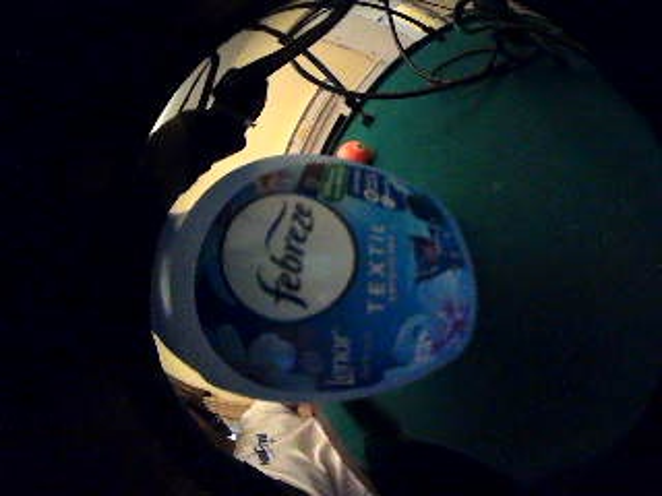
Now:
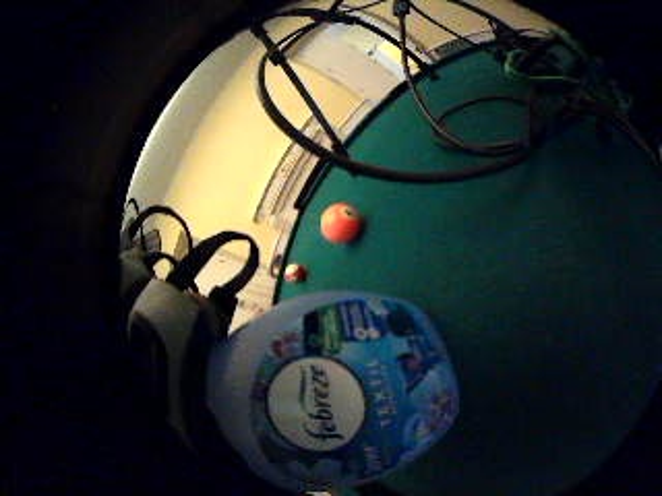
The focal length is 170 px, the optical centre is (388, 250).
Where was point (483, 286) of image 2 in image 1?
[449, 166]
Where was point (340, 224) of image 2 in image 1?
[352, 154]
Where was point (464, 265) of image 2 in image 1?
[438, 158]
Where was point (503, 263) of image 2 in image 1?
[463, 148]
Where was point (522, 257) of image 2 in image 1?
[476, 141]
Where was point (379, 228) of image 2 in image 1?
[384, 156]
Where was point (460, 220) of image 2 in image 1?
[437, 132]
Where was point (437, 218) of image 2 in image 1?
[423, 135]
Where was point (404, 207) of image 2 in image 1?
[403, 136]
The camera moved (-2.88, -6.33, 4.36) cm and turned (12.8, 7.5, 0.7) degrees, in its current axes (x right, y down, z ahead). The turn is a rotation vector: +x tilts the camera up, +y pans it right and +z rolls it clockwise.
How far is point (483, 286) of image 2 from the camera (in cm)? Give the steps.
Match in image 1: (449, 166)
Lens distortion: too large to triangulate
Depth ~ 9.8 cm
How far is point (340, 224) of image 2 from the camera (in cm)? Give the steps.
Match in image 1: (352, 154)
Lens distortion: too large to triangulate
Depth ~ 21.9 cm
